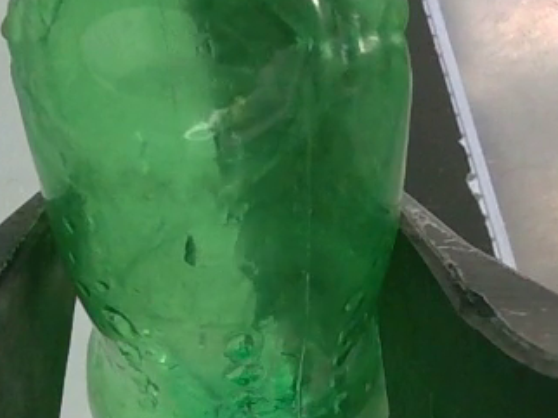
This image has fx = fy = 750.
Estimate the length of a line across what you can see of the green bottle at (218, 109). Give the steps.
True span ≈ 5.4 cm
Endpoints: (21, 109), (408, 109)
Apparent span = 408 - 21 = 387 px
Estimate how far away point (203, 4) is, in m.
0.087
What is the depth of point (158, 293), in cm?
10.4
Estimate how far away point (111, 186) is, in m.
0.097
